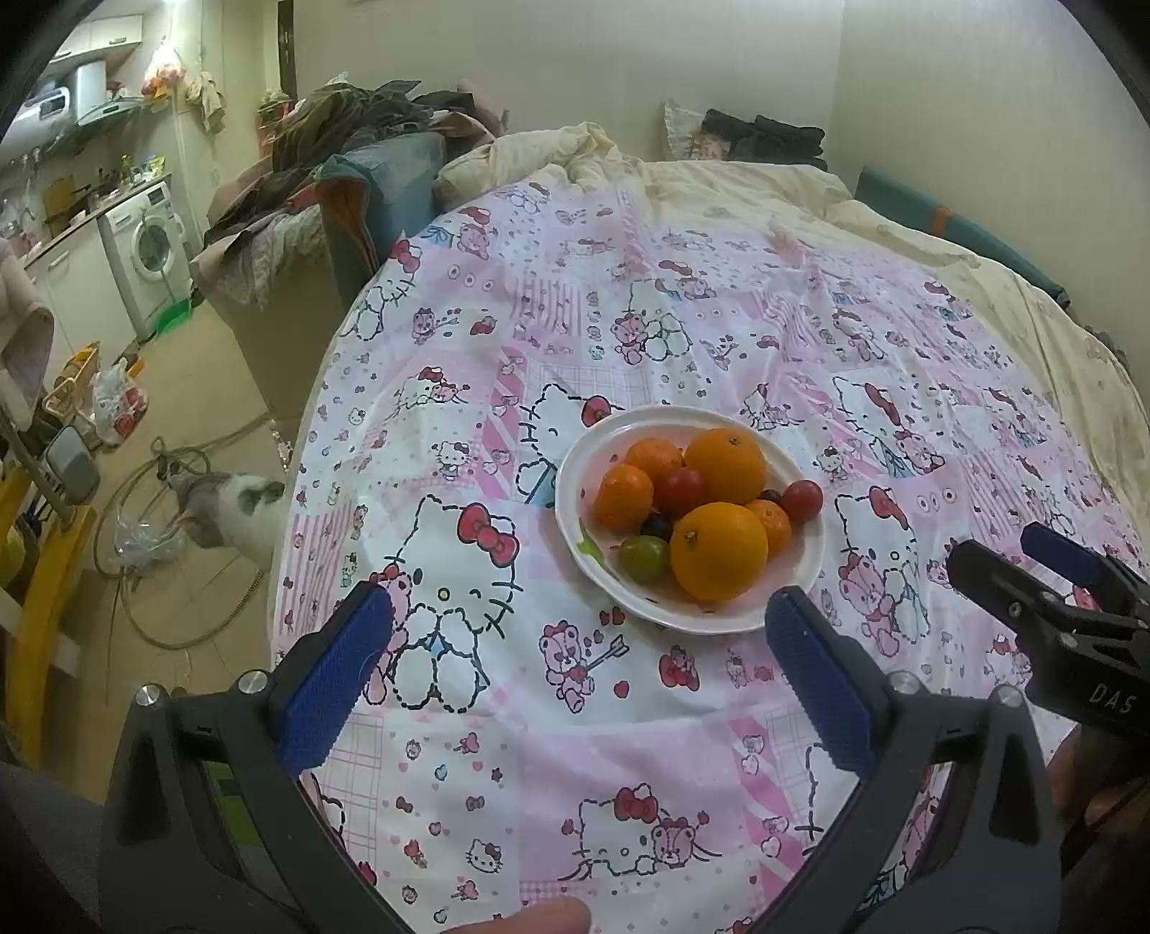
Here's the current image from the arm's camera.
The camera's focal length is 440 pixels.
(1) The green tomato at pixel (642, 557) narrower than 2 inches? Answer in JSON.
Solution: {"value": true}
(2) How far should the green tomato at pixel (642, 557) move left/right, up/down and forward/back, in the camera's frame, to reach where the white plate at pixel (565, 495) is? In inches, please. Positive means right and up and forward. Answer in JSON.
Solution: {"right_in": -1.9, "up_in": 1.5, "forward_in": 1.0}
